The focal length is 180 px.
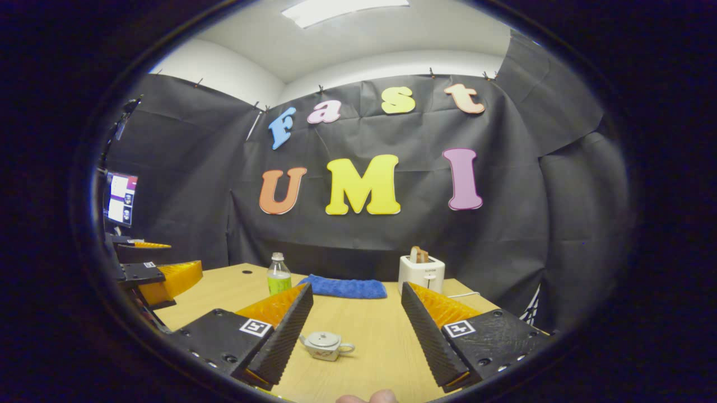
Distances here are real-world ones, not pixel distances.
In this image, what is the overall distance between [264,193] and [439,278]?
97.8 cm

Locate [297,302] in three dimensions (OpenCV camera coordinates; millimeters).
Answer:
(-45, 78, 105)

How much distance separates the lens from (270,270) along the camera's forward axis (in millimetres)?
366

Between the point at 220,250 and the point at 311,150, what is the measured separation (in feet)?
2.926

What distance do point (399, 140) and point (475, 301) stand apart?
0.834m

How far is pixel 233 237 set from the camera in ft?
2.909

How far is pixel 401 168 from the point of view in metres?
0.753

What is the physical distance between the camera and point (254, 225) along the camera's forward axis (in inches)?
34.84

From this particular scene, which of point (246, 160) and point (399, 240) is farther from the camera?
point (246, 160)

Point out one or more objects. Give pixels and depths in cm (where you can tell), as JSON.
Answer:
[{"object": "folded blue cloth", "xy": [347, 288], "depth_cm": 61.0}, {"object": "small white teapot", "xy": [325, 346]}, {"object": "white toaster", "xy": [421, 272], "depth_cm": 47.3}]

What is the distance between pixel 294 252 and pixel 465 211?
2.624 ft

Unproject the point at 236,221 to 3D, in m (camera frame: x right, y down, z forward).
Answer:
(-0.764, 0.109, 0.911)

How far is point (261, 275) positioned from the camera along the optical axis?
0.680 metres

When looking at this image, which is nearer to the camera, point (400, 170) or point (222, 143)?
point (400, 170)

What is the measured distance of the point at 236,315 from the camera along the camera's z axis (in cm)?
6.4

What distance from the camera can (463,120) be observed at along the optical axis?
0.680 m

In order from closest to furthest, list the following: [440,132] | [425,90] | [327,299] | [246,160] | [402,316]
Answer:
1. [402,316]
2. [327,299]
3. [440,132]
4. [425,90]
5. [246,160]

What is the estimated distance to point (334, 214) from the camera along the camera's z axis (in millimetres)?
804
